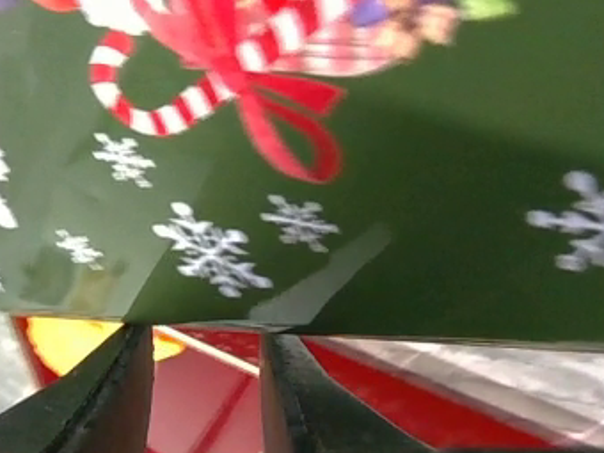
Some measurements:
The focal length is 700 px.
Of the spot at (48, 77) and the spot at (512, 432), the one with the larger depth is the spot at (512, 432).
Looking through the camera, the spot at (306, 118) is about three inches away.
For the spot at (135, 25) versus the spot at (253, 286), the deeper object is the spot at (253, 286).
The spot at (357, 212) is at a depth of four inches.
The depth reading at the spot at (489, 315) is four inches.
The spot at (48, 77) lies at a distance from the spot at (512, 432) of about six inches.
